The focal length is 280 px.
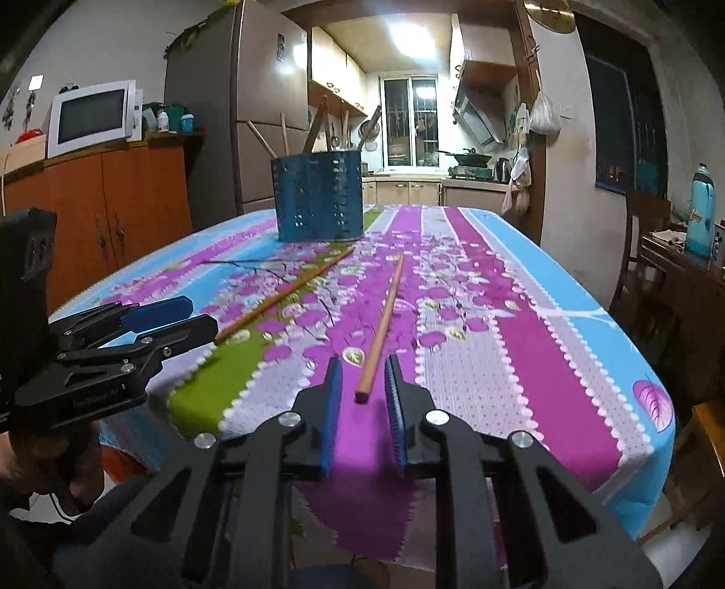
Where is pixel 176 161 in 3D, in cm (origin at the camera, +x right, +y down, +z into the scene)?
(-77.9, -57.4, 85.5)

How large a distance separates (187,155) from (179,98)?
35.8cm

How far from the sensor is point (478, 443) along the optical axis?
0.219ft

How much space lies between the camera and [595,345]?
0.156m

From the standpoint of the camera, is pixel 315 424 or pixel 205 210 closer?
pixel 315 424

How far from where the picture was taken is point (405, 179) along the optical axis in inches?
118.33

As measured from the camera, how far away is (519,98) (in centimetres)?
121.7

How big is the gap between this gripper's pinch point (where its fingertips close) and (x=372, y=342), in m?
0.048

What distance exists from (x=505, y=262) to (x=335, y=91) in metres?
2.596

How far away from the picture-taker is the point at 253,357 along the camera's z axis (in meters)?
0.171

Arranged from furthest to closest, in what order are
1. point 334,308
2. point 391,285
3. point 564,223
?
point 564,223 > point 391,285 > point 334,308

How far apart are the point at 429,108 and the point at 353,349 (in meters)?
3.923

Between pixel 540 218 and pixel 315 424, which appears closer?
pixel 315 424

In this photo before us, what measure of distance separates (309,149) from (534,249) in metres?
0.376

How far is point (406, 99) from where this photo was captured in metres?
2.996

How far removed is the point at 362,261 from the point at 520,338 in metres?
0.207

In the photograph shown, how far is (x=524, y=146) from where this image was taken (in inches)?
48.28

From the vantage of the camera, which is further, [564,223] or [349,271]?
[564,223]

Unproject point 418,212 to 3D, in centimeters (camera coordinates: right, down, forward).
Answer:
(13.8, -22.0, 66.8)

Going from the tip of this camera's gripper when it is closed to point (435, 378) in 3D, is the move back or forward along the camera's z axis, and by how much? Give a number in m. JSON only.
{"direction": "forward", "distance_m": 0.020}

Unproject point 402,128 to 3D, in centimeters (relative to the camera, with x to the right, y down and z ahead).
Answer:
(51.9, -230.0, 320.6)

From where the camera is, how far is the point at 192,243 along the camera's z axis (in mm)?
516

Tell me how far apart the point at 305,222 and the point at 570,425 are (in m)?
0.415

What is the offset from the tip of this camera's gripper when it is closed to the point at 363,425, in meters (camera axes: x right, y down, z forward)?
(-0.001, 0.023, -0.007)

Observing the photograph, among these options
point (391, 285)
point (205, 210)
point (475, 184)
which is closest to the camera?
point (391, 285)

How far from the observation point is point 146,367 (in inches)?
3.98

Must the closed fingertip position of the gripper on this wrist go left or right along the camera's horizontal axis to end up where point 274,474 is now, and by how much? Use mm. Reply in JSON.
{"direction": "left", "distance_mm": 23}
